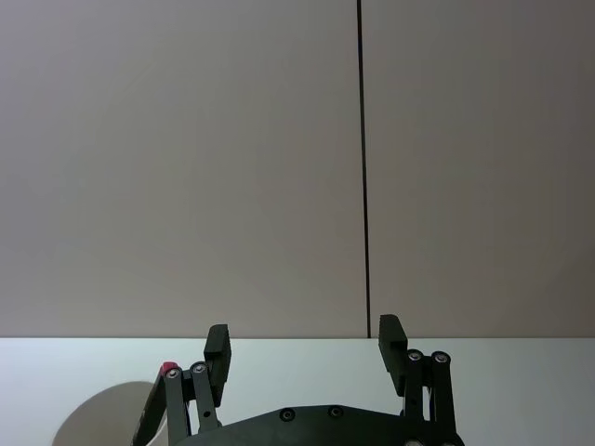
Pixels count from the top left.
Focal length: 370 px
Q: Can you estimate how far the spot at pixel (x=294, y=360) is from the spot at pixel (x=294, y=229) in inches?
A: 7.1
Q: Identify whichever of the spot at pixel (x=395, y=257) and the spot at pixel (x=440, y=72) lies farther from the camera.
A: spot at pixel (x=395, y=257)
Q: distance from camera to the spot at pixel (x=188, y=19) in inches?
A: 15.1
